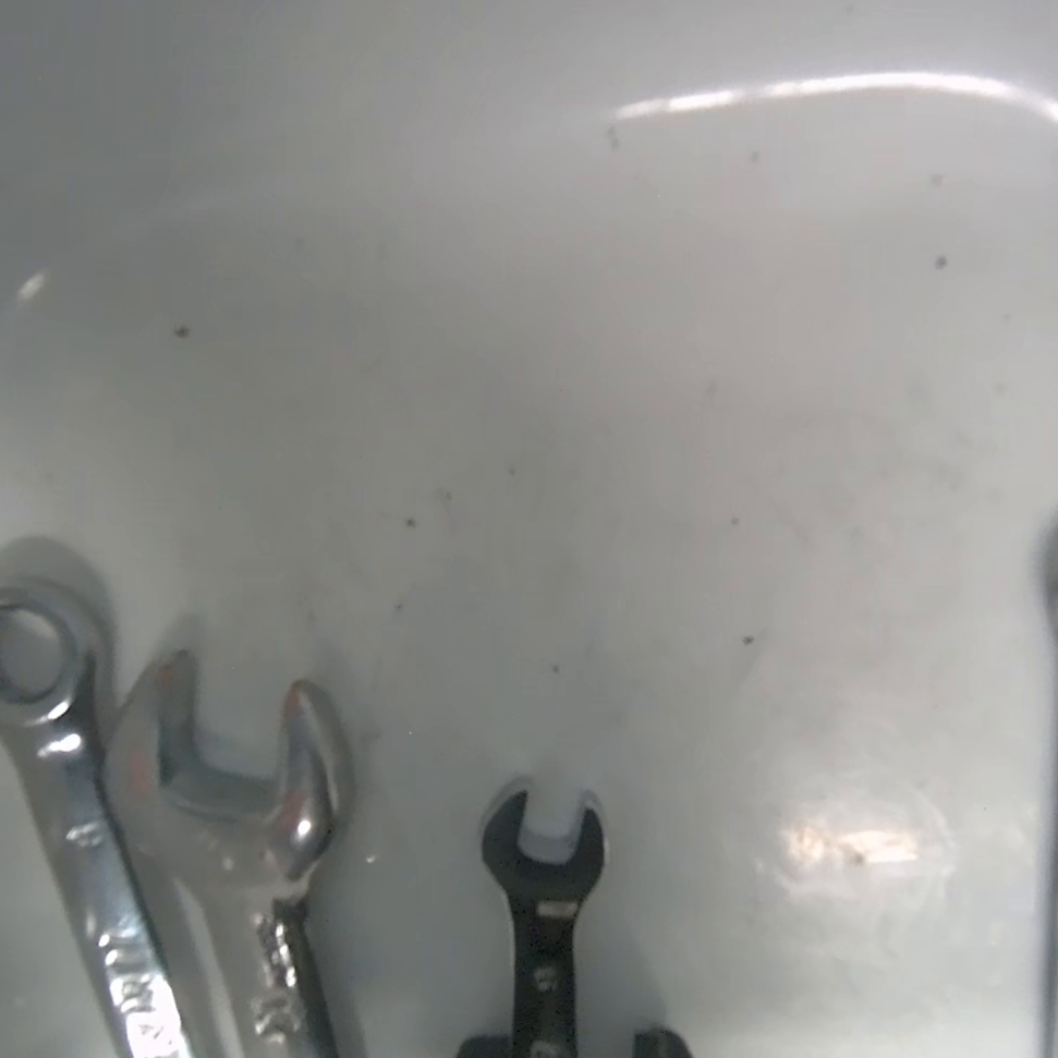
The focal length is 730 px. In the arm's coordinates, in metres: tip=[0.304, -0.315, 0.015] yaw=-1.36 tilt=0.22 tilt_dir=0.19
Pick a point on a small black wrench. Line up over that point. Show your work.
Small black wrench: at (548, 949)
Spot straight below the gripper: (567, 1044)
Error right in the image ≈ -0.003 m
Error up in the image ≈ 0.016 m
Image right, in the arm's axes = (cos(yaw), sin(yaw)) = (cos(-1.36), sin(-1.36)) = (0.209, -0.978)
Image up, in the arm's axes = (-sin(yaw), cos(yaw)) = (0.978, 0.209)
Move = error right × image right + error up × image up = -0.003 × (0.209, -0.978) + 0.016 × (0.978, 0.209) = (0.015, 0.006) m
Target = tip + move = (0.304, -0.315) + (0.015, 0.006) = (0.319, -0.309) m
Distance to move = √(0.015² + 0.006²) = 0.016 m
Lined up to begin with (within 0.02 m)? 0.016 < 0.02, so yes
